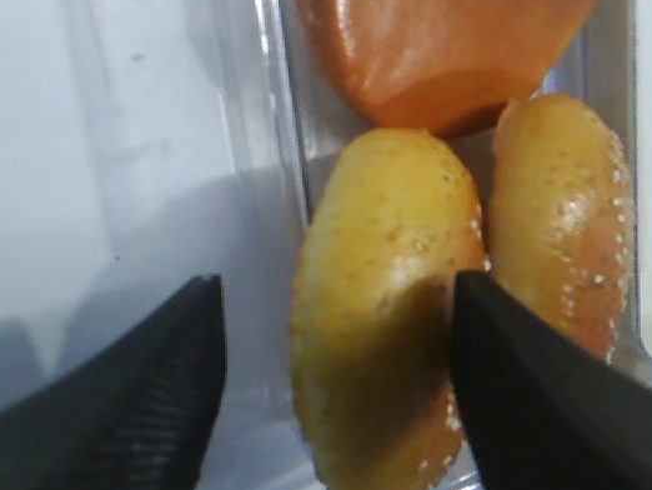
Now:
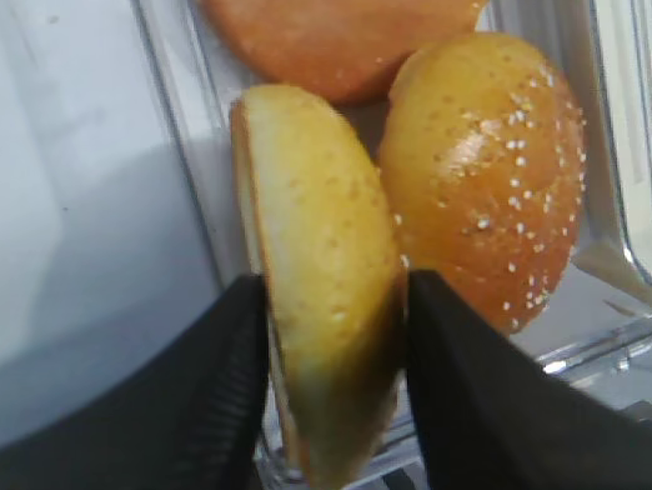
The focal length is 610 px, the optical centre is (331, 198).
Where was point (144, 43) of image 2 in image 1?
[226, 71]
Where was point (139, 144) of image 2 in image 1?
[206, 174]
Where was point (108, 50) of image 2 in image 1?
[189, 74]
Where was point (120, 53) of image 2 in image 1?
[201, 78]
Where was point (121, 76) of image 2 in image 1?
[199, 103]
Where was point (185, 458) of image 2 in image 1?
on the gripper
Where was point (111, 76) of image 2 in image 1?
[189, 101]
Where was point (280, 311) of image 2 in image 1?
moved
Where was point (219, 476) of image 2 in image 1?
on the gripper
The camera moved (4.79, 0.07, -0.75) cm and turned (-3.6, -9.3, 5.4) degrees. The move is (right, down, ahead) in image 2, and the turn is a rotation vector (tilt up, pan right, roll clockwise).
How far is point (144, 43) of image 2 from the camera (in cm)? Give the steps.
Match in image 1: (226, 71)
Lens distortion: small
Corrected for the turn = (226, 71) rotated by (3.6, 9.3, -5.4) degrees = (312, 39)
Shift in x = 312 - 144 = 168 px
Pixels from centre = 312 - 331 = -19 px
Depth = (focal length * move right - pixels from centre * move ahead) / shift = (610 * 4.79 - (-19) * (-0.75)) / 168 = (2921.9 - 14.25) / 168 = 2907.65 / 168 = 17.3 cm
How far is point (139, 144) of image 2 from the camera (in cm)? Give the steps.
Match in image 1: (206, 174)
Lens distortion: small
Corrected for the turn = (206, 174) rotated by (3.6, 9.3, -5.4) degrees = (303, 143)
Shift in x = 303 - 139 = 164 px
Pixels from centre = 303 - 331 = -28 px
Depth = (focal length * move right - pixels from centre * move ahead) / shift = (610 * 4.79 - (-28) * (-0.75)) / 164 = (2921.9 - 21) / 164 = 2900.9 / 164 = 17.7 cm
